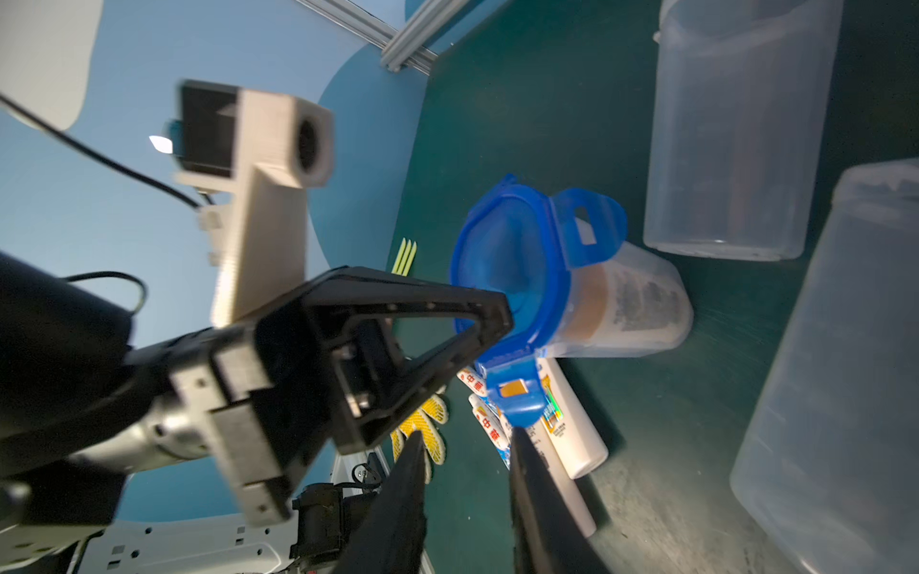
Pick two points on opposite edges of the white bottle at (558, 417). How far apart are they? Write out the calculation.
Actual size ≈ 3.5 cm
Edge pixels: (544, 425), (581, 406)
Apparent size = sqrt((581 - 544)^2 + (425 - 406)^2) = 42 px
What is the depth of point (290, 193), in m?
0.138
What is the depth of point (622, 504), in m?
0.231
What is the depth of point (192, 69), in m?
0.531
